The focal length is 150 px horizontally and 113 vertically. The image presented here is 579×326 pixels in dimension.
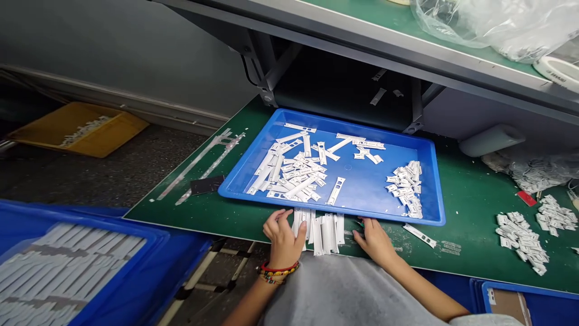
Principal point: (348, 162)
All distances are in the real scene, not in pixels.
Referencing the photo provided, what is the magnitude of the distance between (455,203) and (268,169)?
643 mm

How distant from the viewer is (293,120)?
54.4 centimetres

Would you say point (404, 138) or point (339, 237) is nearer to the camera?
point (339, 237)

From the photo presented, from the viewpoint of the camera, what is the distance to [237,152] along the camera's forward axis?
18.00 inches

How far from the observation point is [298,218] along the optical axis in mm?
378

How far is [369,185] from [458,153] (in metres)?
0.502

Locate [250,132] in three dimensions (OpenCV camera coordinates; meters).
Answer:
(-0.333, -0.134, 0.501)

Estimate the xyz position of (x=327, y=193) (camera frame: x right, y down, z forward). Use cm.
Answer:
(-6.3, 12.3, 43.6)

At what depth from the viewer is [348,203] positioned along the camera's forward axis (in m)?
0.428

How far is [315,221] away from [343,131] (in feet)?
1.301

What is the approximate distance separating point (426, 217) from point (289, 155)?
49.6 centimetres

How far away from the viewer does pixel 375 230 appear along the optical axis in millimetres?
361

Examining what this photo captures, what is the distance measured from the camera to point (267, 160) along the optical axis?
44.9 centimetres

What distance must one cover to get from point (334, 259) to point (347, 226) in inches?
3.92

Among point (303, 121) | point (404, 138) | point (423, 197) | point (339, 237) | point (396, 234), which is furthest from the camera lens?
point (404, 138)

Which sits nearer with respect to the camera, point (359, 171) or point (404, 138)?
point (359, 171)

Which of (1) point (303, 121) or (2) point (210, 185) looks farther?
(1) point (303, 121)

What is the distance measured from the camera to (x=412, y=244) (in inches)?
16.57

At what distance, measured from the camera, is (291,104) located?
0.483m

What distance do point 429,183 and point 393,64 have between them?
1.454 ft

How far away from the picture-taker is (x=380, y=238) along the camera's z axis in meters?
0.344

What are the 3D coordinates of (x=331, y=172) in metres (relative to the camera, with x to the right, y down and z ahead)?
(-0.054, 0.045, 0.468)

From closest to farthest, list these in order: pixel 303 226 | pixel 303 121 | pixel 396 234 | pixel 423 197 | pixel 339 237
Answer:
pixel 303 226
pixel 339 237
pixel 396 234
pixel 423 197
pixel 303 121
